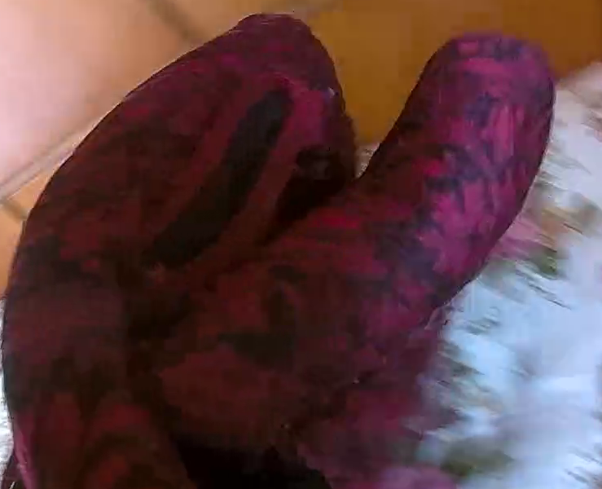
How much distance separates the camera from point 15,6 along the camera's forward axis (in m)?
0.444

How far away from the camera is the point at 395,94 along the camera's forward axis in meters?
0.484

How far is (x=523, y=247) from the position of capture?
0.969 feet

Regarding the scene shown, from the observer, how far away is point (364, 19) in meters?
0.437

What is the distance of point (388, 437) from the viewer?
251 millimetres

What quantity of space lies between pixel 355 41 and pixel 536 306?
0.300m

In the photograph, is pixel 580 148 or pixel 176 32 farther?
pixel 176 32

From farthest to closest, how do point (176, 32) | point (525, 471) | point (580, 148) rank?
point (176, 32)
point (580, 148)
point (525, 471)

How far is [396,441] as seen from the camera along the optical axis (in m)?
0.247

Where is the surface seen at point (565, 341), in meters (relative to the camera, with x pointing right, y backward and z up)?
(0.147, -0.243, -0.045)

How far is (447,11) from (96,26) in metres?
0.348

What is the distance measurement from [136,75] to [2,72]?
0.174 metres

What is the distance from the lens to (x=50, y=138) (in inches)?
22.24

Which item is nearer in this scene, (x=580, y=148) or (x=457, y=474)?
(x=457, y=474)

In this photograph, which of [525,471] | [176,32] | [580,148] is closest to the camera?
[525,471]

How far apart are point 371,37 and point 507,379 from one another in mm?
334

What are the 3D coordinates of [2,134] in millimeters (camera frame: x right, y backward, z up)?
(-377, -565, 155)

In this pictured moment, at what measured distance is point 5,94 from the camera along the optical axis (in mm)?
524

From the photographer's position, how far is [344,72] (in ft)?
1.563

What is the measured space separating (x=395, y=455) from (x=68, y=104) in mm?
508

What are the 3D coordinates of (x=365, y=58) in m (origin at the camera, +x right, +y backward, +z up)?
(0.070, -0.463, 0.178)

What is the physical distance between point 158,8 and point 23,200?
363 millimetres
